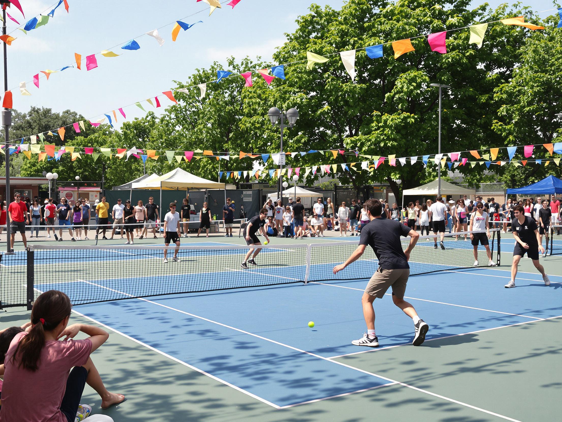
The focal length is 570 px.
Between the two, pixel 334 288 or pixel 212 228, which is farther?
pixel 212 228

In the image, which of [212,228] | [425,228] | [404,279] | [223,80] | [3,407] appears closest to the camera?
[3,407]

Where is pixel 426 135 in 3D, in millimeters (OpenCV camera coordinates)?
(8285, -4294, 32402)

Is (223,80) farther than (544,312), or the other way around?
(223,80)

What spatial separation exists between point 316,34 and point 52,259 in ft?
76.2

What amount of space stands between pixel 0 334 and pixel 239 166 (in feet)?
132

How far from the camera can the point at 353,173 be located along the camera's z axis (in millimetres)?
34980

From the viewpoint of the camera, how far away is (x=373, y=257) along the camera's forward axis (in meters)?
18.2

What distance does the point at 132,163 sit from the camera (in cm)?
6504

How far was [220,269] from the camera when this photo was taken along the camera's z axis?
1469 cm

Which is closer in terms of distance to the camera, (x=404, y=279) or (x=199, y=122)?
(x=404, y=279)

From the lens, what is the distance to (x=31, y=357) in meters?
3.56

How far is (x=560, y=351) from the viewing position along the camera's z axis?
6.70m

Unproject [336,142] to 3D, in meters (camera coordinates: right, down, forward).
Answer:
(3.32, -4.10, 34.28)

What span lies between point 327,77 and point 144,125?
37621 millimetres

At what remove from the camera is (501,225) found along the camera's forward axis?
2847cm

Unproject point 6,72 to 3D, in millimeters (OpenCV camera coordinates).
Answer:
(-7573, -3809, 15960)

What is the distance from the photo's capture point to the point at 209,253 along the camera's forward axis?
19475mm

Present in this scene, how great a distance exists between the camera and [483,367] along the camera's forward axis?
6.12 metres

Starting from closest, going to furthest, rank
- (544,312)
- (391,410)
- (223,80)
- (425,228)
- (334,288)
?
1. (391,410)
2. (544,312)
3. (334,288)
4. (425,228)
5. (223,80)

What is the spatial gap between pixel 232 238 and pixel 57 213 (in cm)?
897

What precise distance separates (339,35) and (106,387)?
1183 inches

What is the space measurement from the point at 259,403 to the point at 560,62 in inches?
1245
